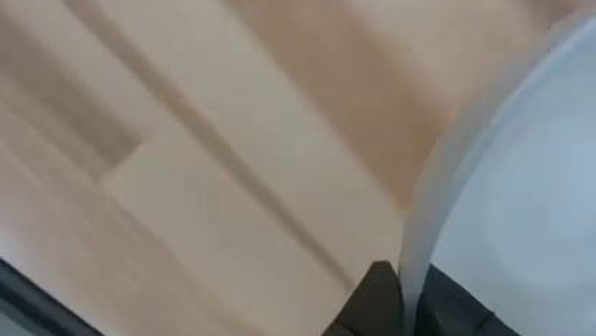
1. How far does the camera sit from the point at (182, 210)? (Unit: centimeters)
20.0 cm
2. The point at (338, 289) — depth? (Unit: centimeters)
21.3 cm
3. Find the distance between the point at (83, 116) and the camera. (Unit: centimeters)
18.8 cm
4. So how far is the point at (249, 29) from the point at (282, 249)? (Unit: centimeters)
9.3 cm
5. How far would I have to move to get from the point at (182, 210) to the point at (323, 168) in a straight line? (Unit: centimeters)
6.2 cm
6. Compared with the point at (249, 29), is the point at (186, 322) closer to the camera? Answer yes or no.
no
